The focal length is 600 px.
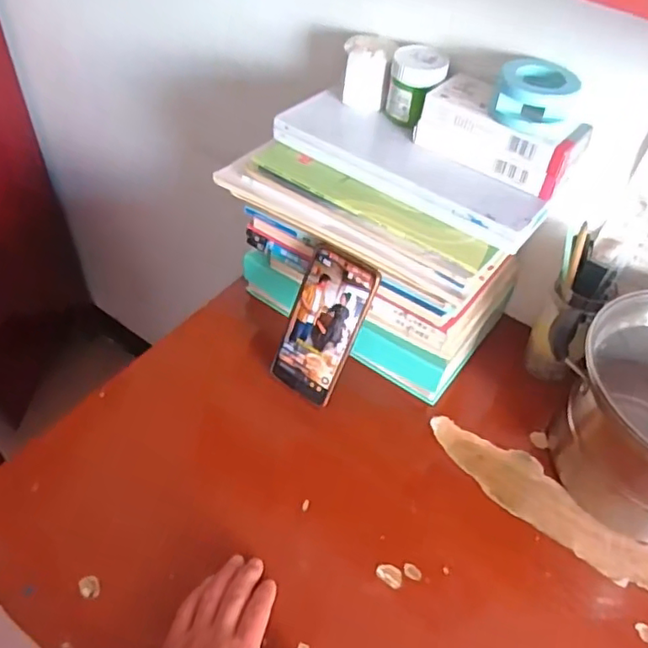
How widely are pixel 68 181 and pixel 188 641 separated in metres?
1.099

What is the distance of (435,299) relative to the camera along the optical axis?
56.2cm

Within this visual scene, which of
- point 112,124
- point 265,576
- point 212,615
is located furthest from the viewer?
point 112,124

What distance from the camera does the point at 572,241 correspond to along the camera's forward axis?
0.603m

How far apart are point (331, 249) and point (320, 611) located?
33.1 centimetres

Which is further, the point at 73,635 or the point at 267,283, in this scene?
the point at 267,283

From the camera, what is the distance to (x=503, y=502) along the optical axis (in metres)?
0.594

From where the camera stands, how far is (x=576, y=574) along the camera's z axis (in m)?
0.547

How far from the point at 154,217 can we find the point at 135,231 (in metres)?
0.062

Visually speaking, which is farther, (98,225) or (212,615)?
(98,225)

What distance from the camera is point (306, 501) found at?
1.912 ft

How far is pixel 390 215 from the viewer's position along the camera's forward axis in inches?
22.07

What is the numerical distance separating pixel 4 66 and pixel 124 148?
0.271m

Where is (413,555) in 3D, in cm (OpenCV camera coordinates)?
(8.3, 21.4, 55.3)

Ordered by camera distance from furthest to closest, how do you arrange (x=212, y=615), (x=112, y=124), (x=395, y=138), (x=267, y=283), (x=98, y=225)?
(x=98, y=225) → (x=112, y=124) → (x=267, y=283) → (x=395, y=138) → (x=212, y=615)

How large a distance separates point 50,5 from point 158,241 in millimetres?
550

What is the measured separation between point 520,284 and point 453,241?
232mm

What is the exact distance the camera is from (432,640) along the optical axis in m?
0.502

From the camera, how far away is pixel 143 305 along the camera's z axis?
155.9 centimetres

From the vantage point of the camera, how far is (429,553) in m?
0.555

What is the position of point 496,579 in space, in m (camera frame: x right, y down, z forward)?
(0.154, 0.229, 0.536)

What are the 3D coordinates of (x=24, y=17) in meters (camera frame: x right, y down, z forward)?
(-0.515, -0.528, 1.028)

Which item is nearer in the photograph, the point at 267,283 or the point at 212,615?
the point at 212,615
